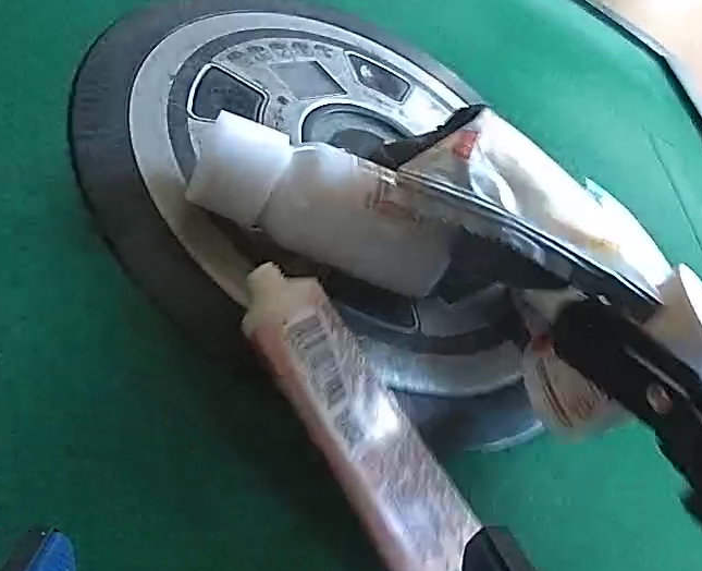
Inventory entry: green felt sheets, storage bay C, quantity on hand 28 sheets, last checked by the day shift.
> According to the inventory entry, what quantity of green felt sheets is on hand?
The quantity on hand is 28 sheets.
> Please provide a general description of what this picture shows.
The picture shows a round grey and black disc on a green surface, with a white bottle, a squeezable tube, a shiny packet and other items lying on and around it.
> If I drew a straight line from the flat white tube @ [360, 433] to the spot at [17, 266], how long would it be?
10.0 centimetres
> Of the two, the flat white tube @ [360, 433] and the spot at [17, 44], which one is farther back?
the spot at [17, 44]
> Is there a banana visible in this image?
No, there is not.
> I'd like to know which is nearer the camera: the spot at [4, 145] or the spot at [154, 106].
the spot at [4, 145]
